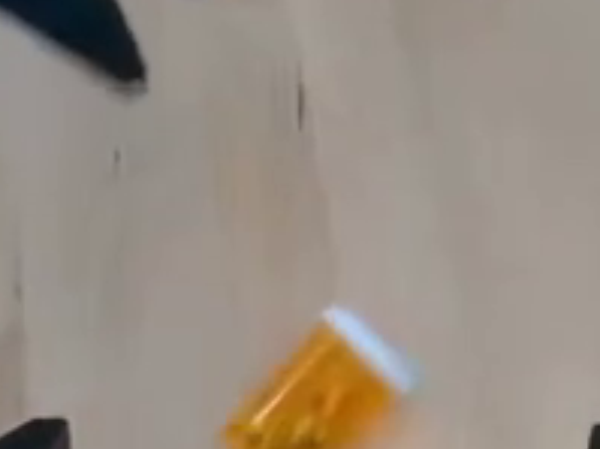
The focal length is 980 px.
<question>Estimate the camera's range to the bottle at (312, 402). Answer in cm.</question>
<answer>It's about 38.3 centimeters away.</answer>
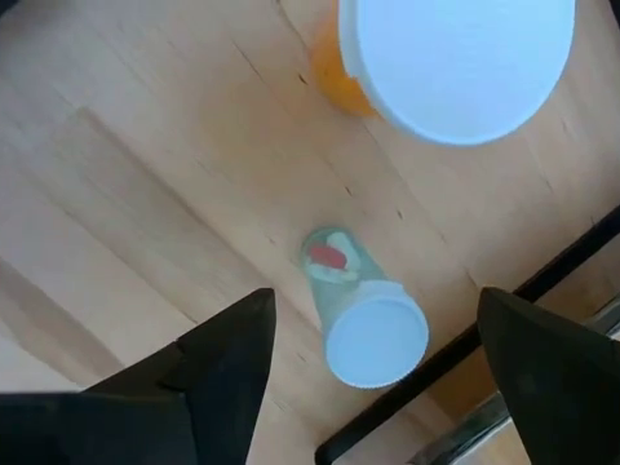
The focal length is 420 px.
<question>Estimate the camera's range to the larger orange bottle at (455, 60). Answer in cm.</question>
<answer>It's about 7.6 centimeters away.</answer>
